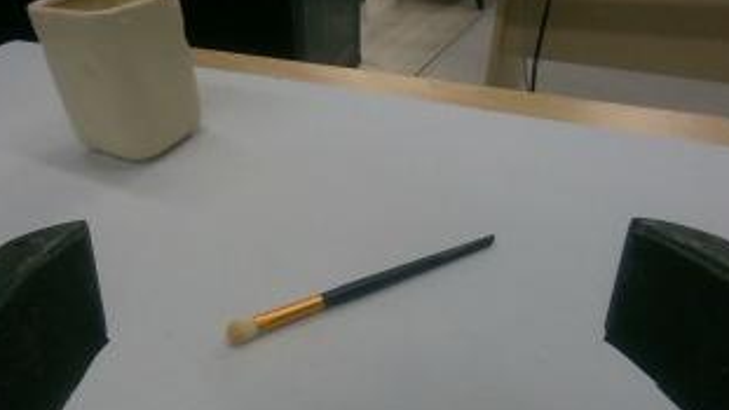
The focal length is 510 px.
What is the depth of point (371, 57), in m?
2.475
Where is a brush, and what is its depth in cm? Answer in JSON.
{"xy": [362, 289], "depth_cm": 26.1}
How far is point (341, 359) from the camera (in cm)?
23.1
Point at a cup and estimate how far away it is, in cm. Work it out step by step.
Location: (120, 66)
Edge pixels: (57, 89), (190, 51)
Span in the image = sqrt((190 - 57)^2 + (89 - 51)^2) = 138 px
Real span ≈ 9.8 cm
Distance = focal length * real span / span in the image = 510 * 9.8 / 138 = 36.2 cm
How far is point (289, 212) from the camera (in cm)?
32.4
